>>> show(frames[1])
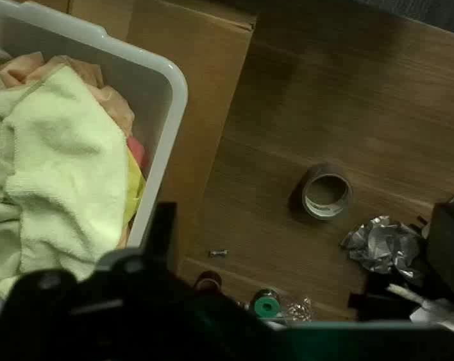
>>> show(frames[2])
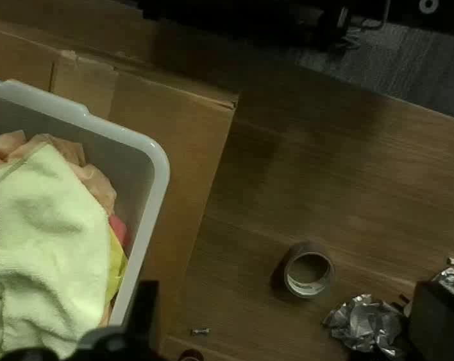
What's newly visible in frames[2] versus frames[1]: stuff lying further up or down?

Up.

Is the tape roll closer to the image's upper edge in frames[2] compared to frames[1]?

No.

